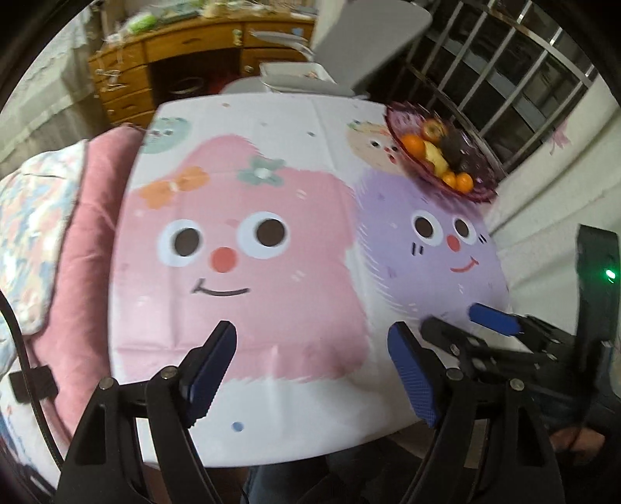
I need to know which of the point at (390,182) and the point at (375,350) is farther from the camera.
The point at (390,182).
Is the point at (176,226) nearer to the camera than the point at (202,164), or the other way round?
The point at (176,226).
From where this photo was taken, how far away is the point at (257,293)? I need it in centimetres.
27.8cm.
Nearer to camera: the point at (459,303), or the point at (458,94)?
The point at (459,303).
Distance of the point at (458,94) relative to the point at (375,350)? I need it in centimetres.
75.8cm.
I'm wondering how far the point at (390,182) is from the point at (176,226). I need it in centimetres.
35.0cm.
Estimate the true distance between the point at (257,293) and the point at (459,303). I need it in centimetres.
30.6cm.
